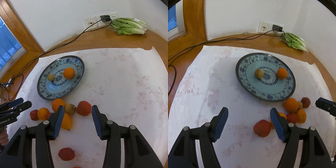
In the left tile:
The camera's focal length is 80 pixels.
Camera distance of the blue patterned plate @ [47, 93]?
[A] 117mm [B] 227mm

B

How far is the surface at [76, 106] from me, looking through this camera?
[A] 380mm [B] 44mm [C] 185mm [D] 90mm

C

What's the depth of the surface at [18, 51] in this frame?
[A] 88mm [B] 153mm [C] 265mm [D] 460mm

D

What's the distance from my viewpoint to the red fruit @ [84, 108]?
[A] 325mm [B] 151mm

B

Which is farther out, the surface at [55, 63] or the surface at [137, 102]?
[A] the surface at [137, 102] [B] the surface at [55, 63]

B

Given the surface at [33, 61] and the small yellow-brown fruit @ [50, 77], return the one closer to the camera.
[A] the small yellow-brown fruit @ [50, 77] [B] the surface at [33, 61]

A

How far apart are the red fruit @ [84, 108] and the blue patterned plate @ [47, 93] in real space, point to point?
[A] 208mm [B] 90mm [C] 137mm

C

